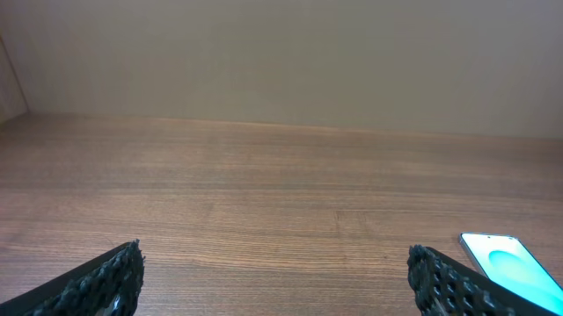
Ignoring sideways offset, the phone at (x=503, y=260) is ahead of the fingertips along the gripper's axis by 16.4 cm.
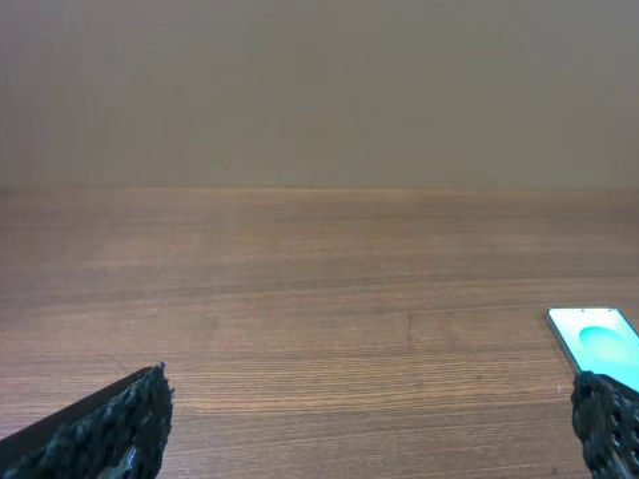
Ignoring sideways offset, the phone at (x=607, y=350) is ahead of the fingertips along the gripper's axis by 20.7 cm.
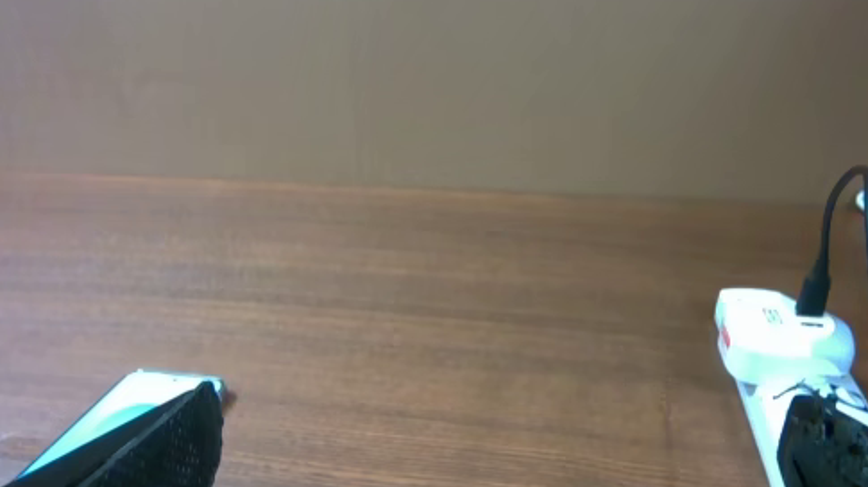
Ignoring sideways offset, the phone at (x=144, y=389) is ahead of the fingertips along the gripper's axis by 20.0 cm.
